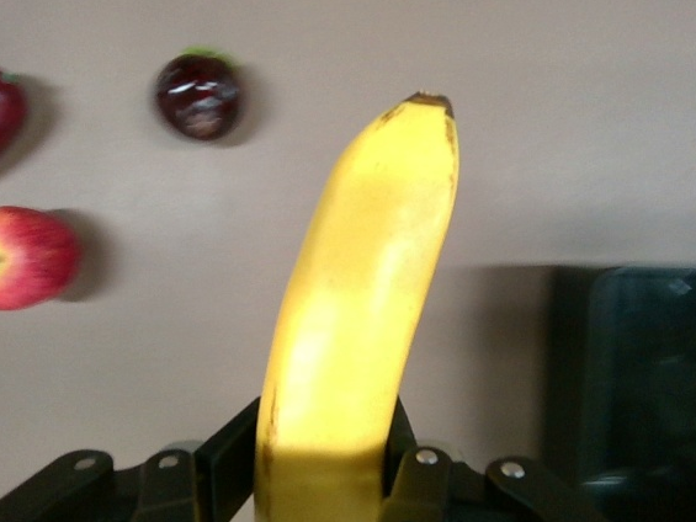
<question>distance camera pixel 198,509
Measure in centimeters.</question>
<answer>9.1 centimeters</answer>
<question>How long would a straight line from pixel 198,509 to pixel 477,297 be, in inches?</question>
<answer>12.2 inches</answer>
